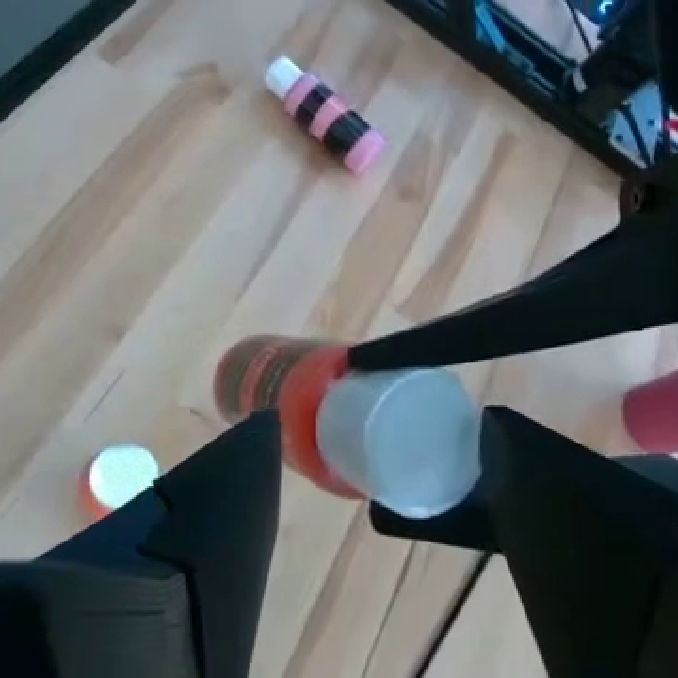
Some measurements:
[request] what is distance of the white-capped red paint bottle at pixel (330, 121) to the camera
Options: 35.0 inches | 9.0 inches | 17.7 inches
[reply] 17.7 inches
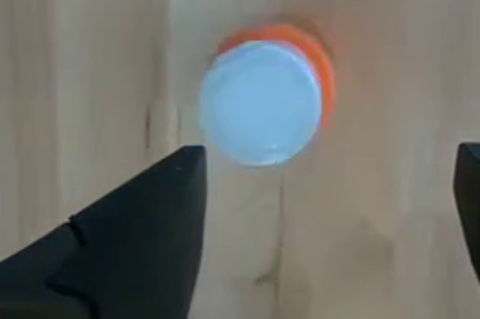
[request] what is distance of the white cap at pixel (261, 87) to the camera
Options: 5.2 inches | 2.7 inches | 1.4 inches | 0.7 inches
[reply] 5.2 inches
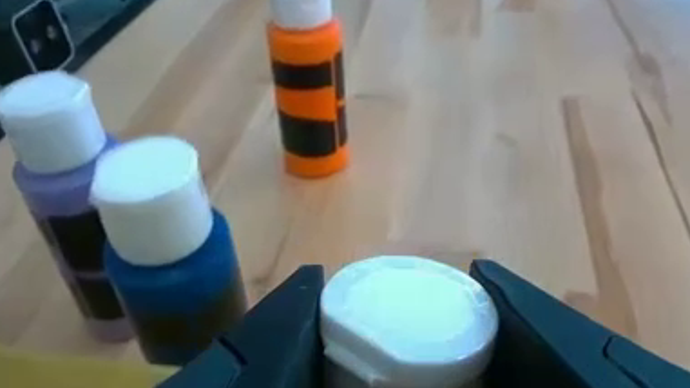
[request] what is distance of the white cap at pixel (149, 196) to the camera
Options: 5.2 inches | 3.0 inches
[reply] 5.2 inches
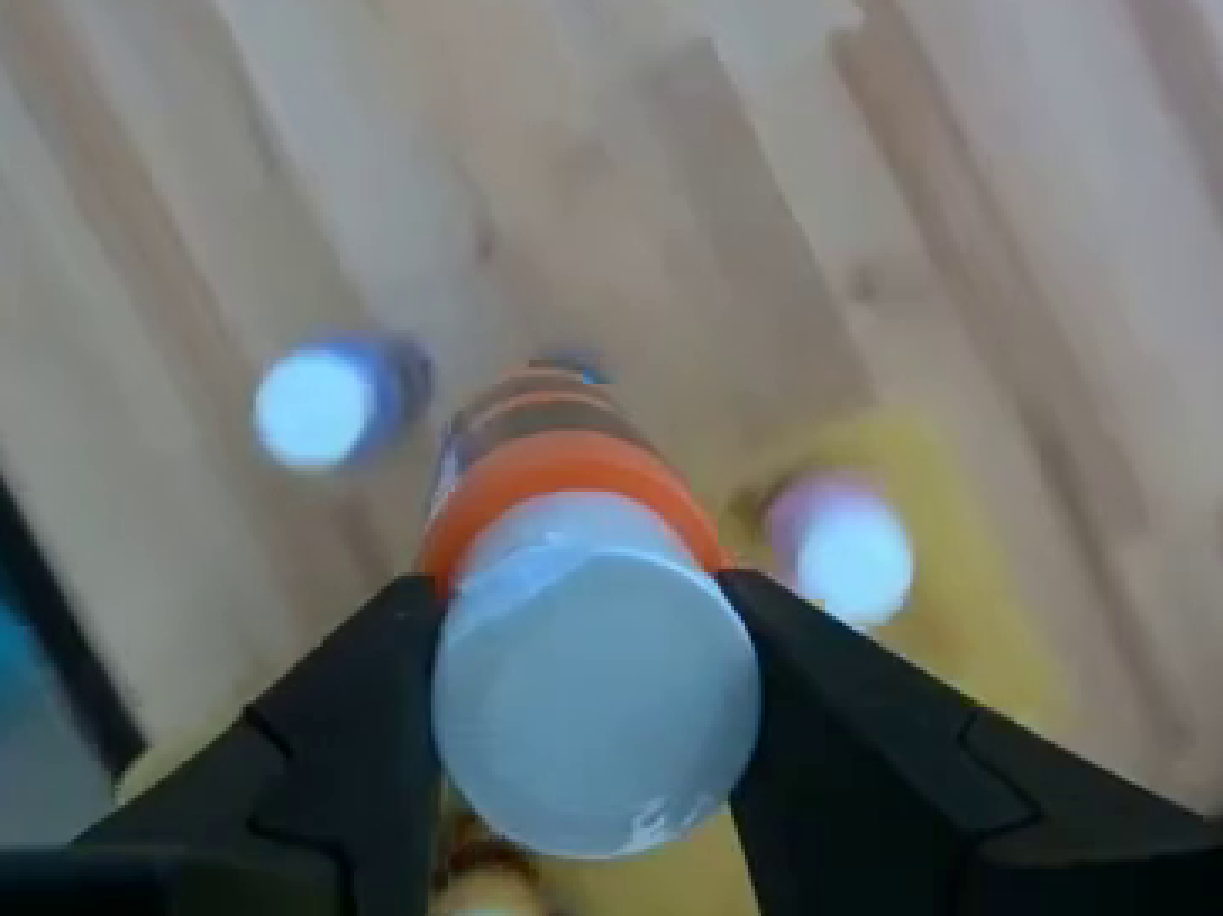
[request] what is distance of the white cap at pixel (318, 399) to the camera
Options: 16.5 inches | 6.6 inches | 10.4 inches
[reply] 10.4 inches
